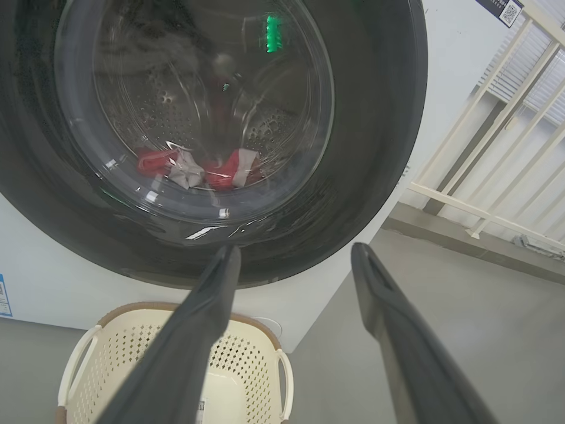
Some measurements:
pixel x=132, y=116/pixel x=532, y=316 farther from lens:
pixel x=532, y=316
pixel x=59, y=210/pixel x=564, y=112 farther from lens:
pixel x=564, y=112
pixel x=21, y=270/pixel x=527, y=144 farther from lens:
pixel x=527, y=144
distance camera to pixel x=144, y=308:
48.2 centimeters
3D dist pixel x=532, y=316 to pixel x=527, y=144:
92.5 centimeters
